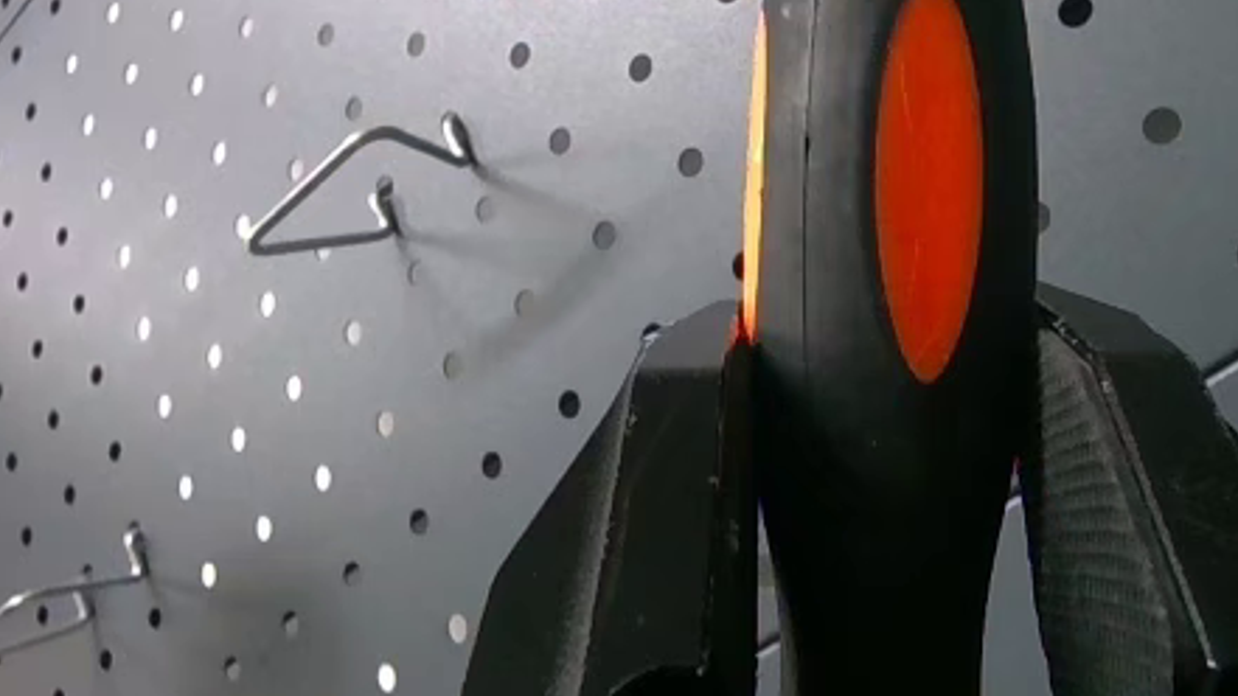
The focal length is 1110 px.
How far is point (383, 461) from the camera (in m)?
0.26
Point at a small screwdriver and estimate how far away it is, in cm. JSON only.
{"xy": [888, 287], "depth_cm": 8.2}
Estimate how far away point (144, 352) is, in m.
0.31
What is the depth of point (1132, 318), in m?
0.09
